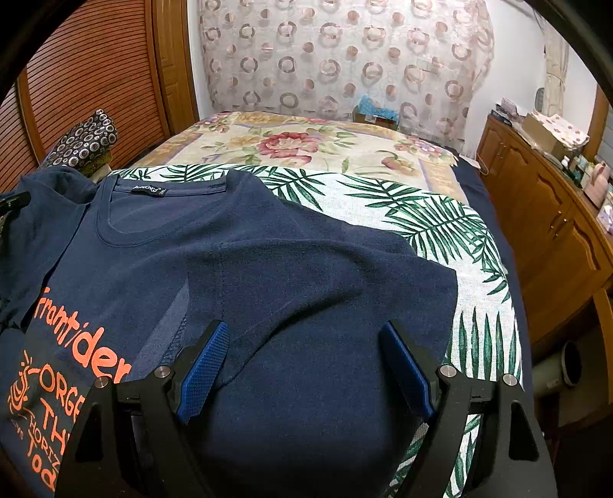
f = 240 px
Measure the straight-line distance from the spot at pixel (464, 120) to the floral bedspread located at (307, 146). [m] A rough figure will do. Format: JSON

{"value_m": 1.35}

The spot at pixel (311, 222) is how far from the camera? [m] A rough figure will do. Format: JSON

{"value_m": 0.15}

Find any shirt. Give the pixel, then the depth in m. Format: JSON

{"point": [238, 261], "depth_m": 0.13}

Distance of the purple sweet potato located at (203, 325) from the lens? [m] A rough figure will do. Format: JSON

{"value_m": null}

